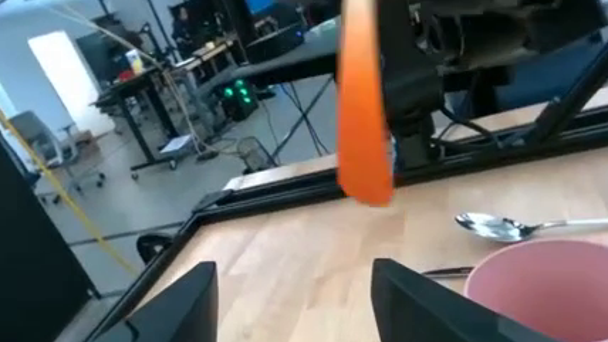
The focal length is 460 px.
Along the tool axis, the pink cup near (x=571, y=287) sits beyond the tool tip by 0.118 metres.
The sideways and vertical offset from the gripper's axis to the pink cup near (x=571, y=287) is 0.164 metres to the right and 0.075 metres down.
